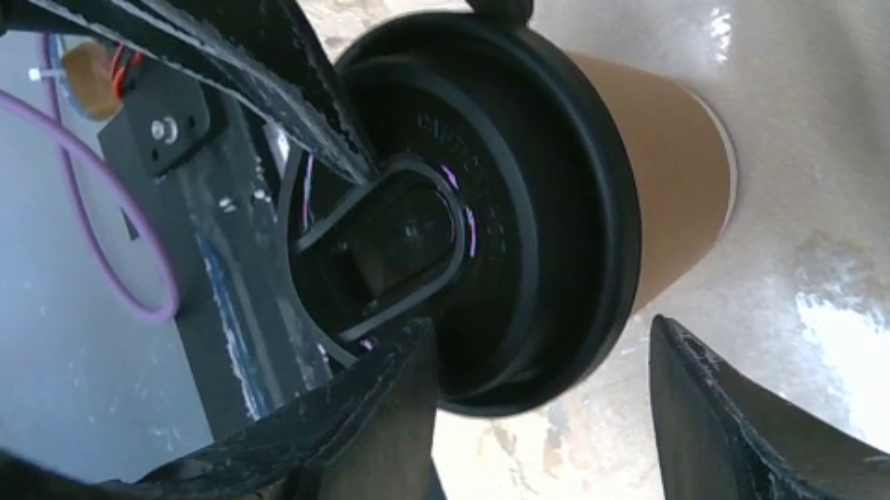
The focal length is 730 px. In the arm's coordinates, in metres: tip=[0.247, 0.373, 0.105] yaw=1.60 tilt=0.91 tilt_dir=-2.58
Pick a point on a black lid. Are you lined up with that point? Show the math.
Black lid: pixel (497, 223)
Spot straight below the gripper: (544, 333)
Gap right in the picture ≈ -0.002 m
Gap up in the picture ≈ 0.023 m
Picture right, in the arm's axes = (cos(yaw), sin(yaw)) = (cos(1.60), sin(1.60)) = (-0.029, 1.000)
Picture up, in the arm's axes = (-sin(yaw), cos(yaw)) = (-1.000, -0.029)
Move = gap right * picture right + gap up * picture up = -0.002 * (-0.029, 1.000) + 0.023 * (-1.000, -0.029) = (-0.023, -0.003) m
New position = tip + move = (0.247, 0.373) + (-0.023, -0.003) = (0.224, 0.370) m
Length of the move = sqrt((-0.023)^2 + (-0.003)^2) = 0.023 m
Lined up (within 0.02 m)? 0.023 >= 0.02, so no
